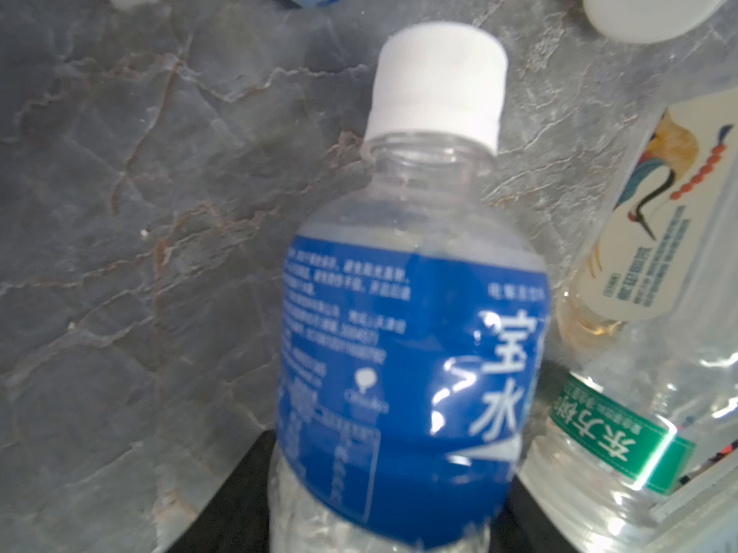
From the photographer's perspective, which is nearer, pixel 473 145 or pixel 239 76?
pixel 473 145

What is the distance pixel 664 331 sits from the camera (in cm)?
9.7

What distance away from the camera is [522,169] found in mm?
126

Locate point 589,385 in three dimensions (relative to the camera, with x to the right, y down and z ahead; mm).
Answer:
(81, 38, 117)

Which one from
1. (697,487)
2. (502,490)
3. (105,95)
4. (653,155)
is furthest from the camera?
(697,487)

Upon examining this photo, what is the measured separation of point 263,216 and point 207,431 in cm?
7.3

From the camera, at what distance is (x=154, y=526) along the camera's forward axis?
4.27 inches

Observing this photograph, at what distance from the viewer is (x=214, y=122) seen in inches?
3.75

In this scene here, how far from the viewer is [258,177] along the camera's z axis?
0.101 meters

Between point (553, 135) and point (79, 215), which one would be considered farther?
point (553, 135)

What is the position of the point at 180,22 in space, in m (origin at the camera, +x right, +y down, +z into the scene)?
(-0.055, -0.069, 0.089)

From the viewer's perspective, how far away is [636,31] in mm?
108

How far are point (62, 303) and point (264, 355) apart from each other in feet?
0.200

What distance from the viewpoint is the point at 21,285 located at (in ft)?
0.291

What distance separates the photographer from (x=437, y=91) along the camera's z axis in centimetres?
6.6

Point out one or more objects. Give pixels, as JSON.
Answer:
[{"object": "square clear bottle", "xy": [663, 229]}, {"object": "blue-labelled bottle", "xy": [405, 358]}]

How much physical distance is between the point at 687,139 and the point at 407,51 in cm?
10.6

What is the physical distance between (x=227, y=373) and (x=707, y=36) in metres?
0.246
